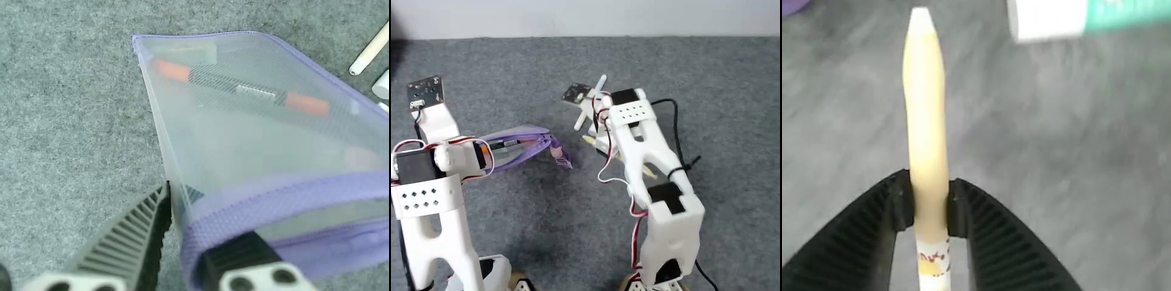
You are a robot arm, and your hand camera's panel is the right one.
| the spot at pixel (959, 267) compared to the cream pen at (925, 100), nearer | the cream pen at (925, 100) |
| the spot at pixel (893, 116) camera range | 15.6 cm |
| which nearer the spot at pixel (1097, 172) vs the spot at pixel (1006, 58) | the spot at pixel (1006, 58) |
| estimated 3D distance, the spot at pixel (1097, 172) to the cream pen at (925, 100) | 9.7 cm |
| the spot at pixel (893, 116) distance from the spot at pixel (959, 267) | 8.5 cm |
